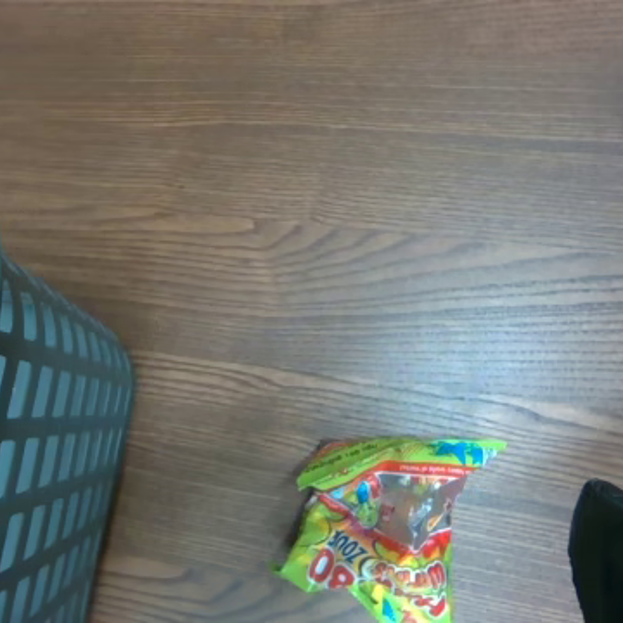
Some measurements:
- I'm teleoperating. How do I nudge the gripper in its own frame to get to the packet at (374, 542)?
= 7.4cm right, 23.9cm down and 20.7cm forward
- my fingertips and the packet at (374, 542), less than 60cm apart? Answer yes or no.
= yes
